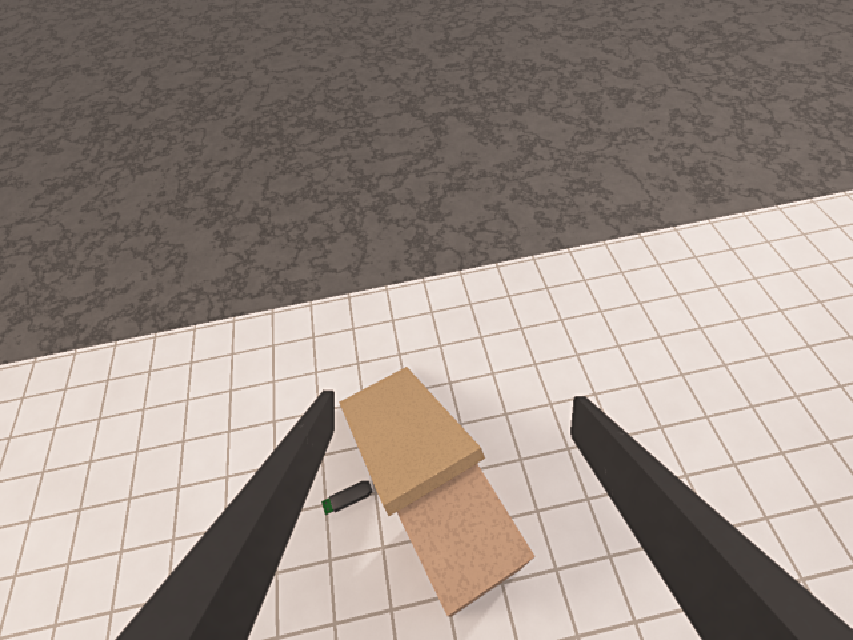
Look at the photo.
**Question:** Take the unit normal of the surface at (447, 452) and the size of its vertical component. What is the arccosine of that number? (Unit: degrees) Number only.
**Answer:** 36

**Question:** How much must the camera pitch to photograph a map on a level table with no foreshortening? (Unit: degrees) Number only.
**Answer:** 34

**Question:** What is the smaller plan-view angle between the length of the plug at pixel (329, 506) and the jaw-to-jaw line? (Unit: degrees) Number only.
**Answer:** 25

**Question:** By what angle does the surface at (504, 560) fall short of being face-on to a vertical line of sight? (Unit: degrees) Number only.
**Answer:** 0

